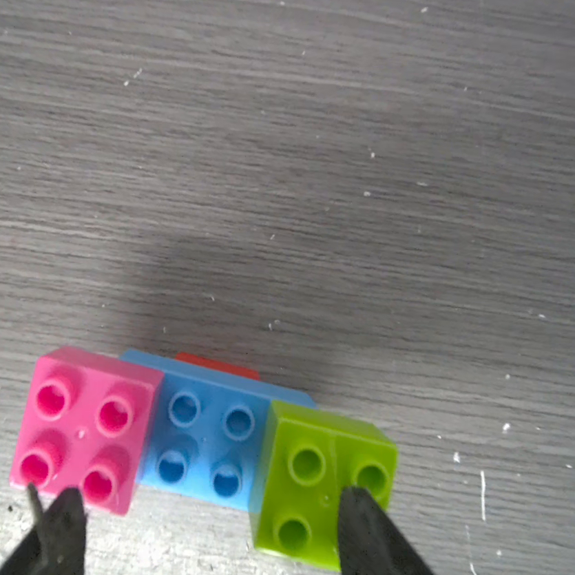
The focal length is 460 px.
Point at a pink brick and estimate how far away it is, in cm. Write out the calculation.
Pixel: (93, 395)
Edges: (24, 413), (145, 443)
Apparent size = sqrt((145 - 24)**2 + (443 - 413)**2) = 125 px
Actual size ~ 3.1 cm
Depth = focal length * actual size / apparent size = 460 * 3.1 / 125 = 11.4 cm
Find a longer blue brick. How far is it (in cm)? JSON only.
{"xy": [213, 407], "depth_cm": 12.8}
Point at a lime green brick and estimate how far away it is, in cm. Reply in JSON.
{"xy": [323, 453], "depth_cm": 11.0}
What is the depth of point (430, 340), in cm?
17.1
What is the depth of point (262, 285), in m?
0.174
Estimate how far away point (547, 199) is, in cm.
17.2
